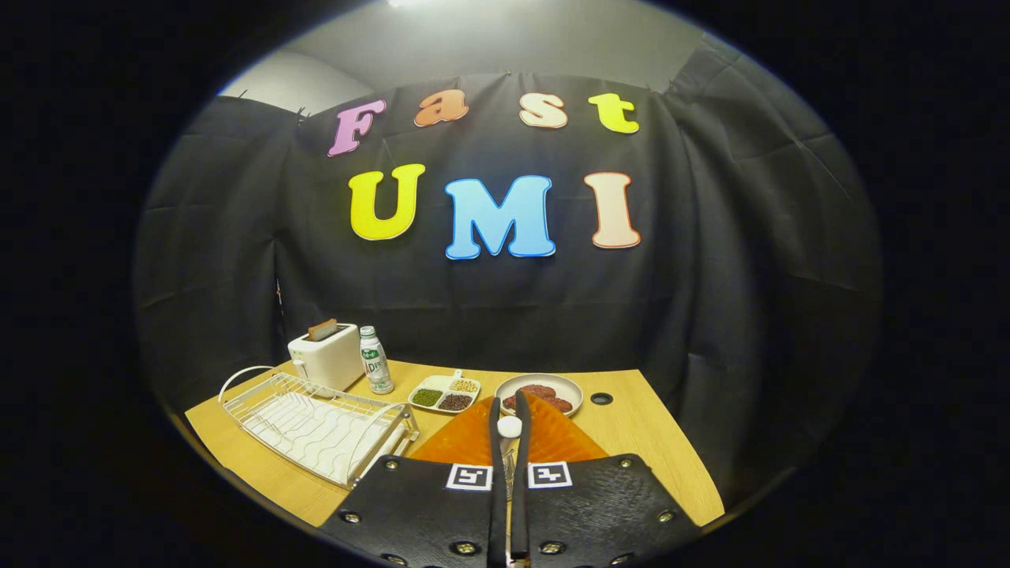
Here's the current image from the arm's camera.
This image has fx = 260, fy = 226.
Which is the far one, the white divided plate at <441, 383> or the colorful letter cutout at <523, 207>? colorful letter cutout
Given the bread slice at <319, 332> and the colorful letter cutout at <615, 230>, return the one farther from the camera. colorful letter cutout
